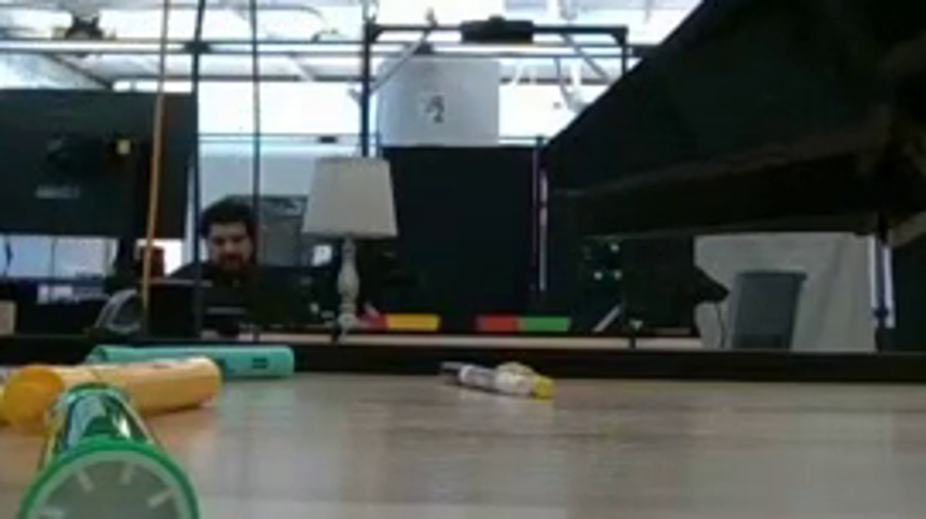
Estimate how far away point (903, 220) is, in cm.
31.0
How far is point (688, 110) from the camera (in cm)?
24.0
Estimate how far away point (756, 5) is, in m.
0.240
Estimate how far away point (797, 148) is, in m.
0.232
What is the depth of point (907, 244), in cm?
33.1
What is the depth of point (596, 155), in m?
0.249
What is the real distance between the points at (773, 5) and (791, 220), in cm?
6.7
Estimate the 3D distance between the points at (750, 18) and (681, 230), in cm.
6.9
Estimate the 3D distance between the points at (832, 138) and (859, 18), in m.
0.026
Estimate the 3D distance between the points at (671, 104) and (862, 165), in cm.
7.9
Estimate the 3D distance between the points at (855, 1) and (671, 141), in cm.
4.9
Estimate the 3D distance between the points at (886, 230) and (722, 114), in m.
0.102
